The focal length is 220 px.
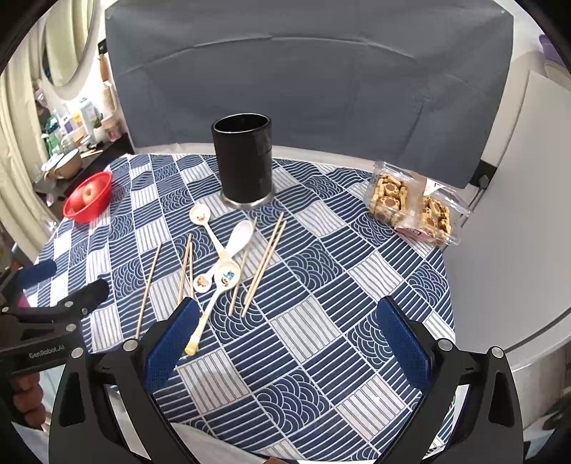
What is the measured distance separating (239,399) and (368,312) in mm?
215

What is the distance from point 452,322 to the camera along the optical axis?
10.52 inches

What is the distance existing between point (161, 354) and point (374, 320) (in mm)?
288

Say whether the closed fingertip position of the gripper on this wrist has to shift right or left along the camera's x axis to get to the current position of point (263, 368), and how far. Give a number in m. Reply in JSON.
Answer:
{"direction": "left", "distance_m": 0.028}

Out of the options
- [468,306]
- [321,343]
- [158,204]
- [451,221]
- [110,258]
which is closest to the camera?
[321,343]

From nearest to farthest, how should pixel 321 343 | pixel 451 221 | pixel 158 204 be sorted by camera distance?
1. pixel 321 343
2. pixel 451 221
3. pixel 158 204

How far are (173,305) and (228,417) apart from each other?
182 mm

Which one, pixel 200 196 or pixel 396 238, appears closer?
pixel 396 238

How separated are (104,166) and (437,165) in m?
1.057

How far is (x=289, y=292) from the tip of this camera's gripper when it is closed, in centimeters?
19.0

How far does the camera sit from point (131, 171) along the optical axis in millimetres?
519

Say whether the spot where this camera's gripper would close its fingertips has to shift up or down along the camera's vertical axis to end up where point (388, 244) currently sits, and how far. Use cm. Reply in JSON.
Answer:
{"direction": "up", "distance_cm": 2.4}

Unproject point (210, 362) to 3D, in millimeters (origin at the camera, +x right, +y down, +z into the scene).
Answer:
(-98, 164, 244)

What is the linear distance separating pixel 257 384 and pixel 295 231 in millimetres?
257

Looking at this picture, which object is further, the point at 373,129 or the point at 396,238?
the point at 373,129

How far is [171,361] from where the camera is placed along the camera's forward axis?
0.074 metres

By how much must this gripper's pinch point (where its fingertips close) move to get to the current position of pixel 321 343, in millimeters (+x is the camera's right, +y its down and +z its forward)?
(48, 103, 135)

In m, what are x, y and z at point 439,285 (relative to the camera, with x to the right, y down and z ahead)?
(0.275, 0.084, 0.314)

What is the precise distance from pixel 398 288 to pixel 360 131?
382mm

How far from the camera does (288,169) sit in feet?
1.672

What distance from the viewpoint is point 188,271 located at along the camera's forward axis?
332 mm

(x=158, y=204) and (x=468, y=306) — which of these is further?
(x=468, y=306)

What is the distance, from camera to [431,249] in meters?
0.364

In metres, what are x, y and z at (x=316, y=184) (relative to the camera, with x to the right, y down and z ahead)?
(0.070, -0.117, 0.473)

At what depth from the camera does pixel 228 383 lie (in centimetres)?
22.8

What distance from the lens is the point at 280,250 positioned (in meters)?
0.362

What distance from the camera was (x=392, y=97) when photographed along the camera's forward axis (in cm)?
38.4
